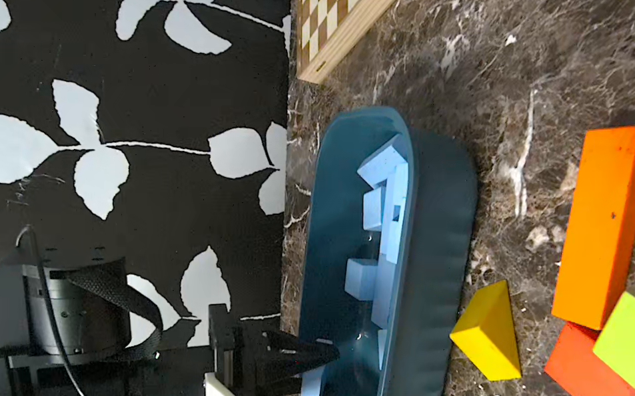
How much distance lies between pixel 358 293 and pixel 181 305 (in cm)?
40.6

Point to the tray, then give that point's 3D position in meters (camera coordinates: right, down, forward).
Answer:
(434,260), at (0.077, 0.039, 0.281)

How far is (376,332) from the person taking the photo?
1.350 ft

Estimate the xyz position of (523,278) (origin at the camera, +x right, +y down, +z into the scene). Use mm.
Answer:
(126, 46, 257)

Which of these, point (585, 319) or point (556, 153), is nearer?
point (585, 319)

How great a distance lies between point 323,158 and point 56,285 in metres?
0.22

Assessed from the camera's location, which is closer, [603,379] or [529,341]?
[603,379]

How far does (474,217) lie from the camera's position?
0.30 metres

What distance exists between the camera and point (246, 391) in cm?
31.2

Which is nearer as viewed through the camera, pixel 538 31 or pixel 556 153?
pixel 556 153

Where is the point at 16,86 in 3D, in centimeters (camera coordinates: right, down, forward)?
(-37.9, -12.3, 66.4)

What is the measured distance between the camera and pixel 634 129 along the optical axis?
19.3 cm

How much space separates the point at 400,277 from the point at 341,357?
19.3cm

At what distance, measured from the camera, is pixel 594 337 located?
0.20 m

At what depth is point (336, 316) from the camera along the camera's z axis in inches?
16.83

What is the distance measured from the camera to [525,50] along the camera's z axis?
281 millimetres

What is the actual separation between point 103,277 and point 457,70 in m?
0.28

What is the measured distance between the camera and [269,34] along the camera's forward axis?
31.00 inches
